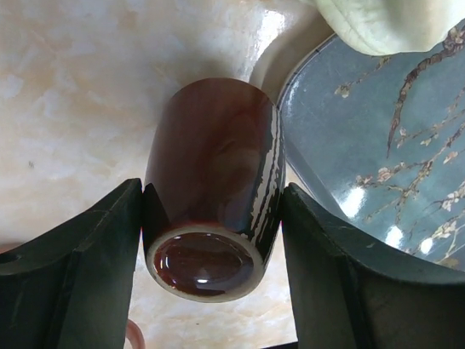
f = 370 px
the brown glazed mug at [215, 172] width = 2.0 in
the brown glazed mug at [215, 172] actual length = 3.8 in
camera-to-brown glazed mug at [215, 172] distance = 5.1 in
